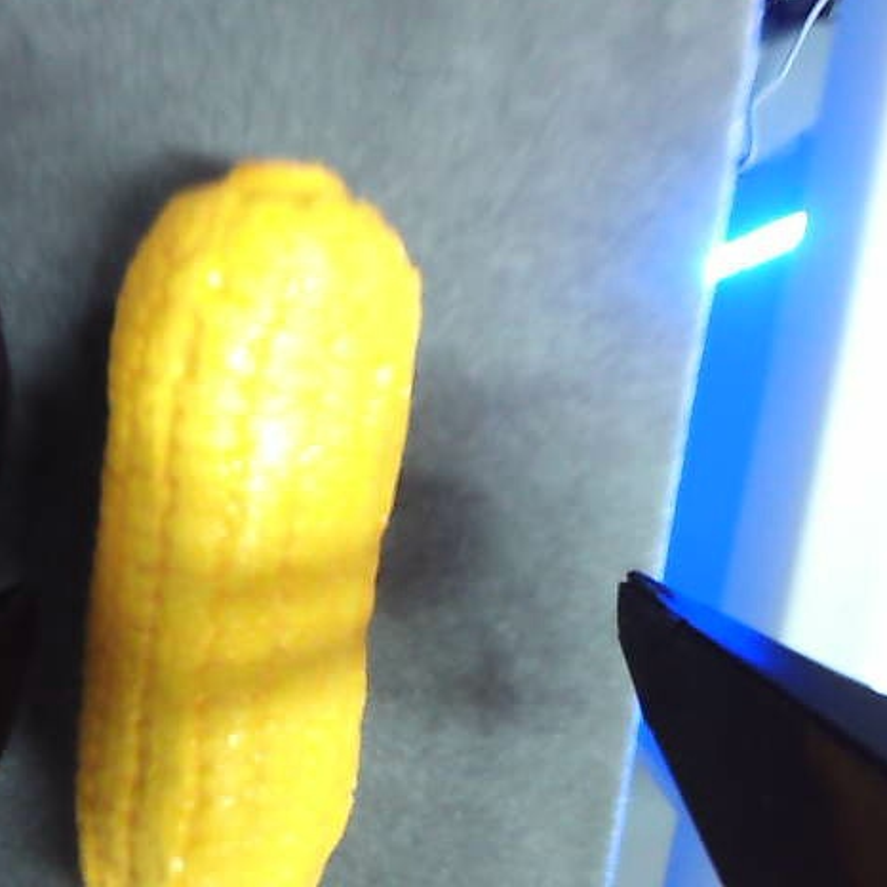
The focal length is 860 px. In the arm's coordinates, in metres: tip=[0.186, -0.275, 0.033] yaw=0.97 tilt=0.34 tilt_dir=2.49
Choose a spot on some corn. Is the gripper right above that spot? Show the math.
Corn: at (242, 526)
Spot straight below the gripper: (329, 606)
Error right in the picture ~ -0.012 m
Error up in the picture ~ 0.015 m
Picture right, in the arm's axes = (cos(yaw), sin(yaw)) = (cos(0.97), sin(0.97)) = (0.565, 0.825)
Picture up, in the arm's axes = (-sin(yaw), cos(yaw)) = (-0.825, 0.565)
Move = error right * picture right + error up * picture up = -0.012 * (0.565, 0.825) + 0.015 * (-0.825, 0.565) = (-0.019, -0.001) m
Goal = tip + move = (0.186, -0.275) + (-0.019, -0.001) = (0.167, -0.276) m
Distance to move = sqrt((-0.019)**2 + (-0.001)**2) = 0.019 m
Lined up (within 0.02 m)? 0.019 < 0.02, so yes
